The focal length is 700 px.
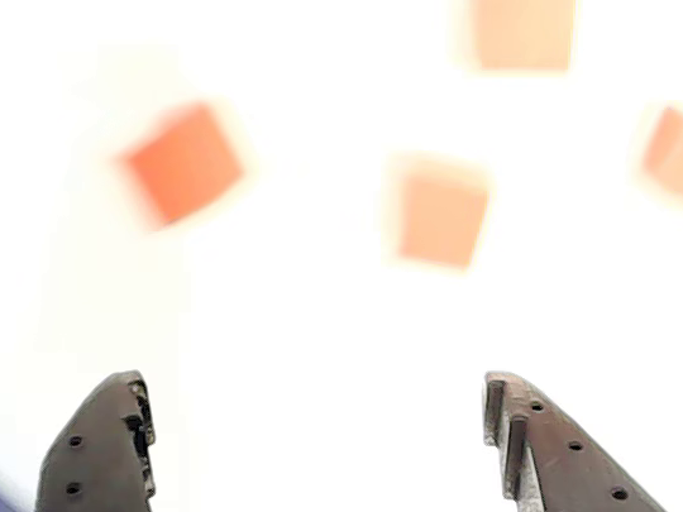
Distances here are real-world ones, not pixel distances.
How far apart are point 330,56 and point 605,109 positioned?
61 mm

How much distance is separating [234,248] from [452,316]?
5.2 centimetres

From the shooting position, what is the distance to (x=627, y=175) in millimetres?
141

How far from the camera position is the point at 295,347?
16.4cm

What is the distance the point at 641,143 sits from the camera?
0.14 metres

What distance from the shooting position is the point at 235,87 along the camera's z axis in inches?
5.94

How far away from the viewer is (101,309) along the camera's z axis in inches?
6.74

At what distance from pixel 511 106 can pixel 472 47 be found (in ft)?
0.05

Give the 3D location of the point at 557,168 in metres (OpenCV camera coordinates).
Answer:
(0.046, -0.019, 0.144)

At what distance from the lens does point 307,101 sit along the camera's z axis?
149mm

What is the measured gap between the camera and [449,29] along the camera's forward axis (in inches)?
5.51

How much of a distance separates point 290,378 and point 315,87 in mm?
69

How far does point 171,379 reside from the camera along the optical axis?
17.3 cm

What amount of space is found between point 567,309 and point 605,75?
0.05m

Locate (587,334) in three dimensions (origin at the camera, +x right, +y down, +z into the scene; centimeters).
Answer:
(5.7, 1.8, 15.2)

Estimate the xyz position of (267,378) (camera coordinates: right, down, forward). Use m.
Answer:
(-0.018, 0.030, 0.168)

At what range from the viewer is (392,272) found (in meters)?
0.16
